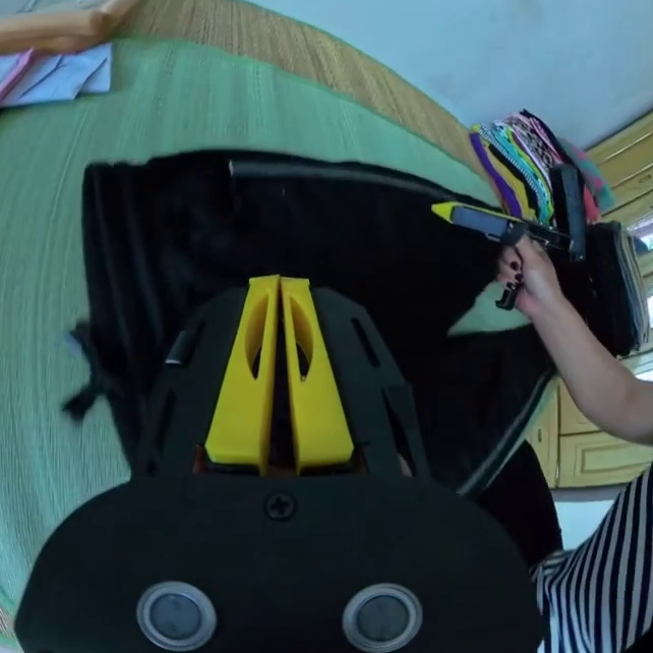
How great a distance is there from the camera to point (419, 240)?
448mm

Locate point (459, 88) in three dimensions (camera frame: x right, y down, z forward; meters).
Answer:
(0.494, -0.777, 0.714)

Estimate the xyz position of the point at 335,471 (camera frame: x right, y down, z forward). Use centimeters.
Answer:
(0.3, 3.6, 6.8)

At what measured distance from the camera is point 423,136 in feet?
1.952

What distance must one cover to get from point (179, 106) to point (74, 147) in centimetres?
13.4

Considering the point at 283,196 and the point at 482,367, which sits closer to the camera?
the point at 283,196

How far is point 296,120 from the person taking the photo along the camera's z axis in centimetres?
34.1

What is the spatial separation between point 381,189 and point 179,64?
352mm

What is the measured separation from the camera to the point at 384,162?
1.481 ft

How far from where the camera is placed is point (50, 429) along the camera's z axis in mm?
138

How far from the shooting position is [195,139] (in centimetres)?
24.6

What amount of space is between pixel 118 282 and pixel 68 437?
0.425 ft

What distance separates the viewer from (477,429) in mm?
443

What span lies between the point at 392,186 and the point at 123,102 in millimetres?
406

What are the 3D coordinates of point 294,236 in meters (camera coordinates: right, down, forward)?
(-0.033, -0.097, 0.298)

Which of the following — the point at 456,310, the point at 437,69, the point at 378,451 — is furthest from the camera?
the point at 437,69

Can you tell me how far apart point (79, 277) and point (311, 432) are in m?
0.222

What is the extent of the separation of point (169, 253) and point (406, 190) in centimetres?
40.7

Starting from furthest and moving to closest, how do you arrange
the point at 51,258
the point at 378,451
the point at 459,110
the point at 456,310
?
the point at 459,110 → the point at 456,310 → the point at 51,258 → the point at 378,451

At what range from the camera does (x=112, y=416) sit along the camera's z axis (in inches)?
6.76

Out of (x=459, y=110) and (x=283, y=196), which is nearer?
(x=283, y=196)

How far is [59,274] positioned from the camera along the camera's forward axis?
0.157 meters

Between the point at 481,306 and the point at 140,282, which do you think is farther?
the point at 481,306
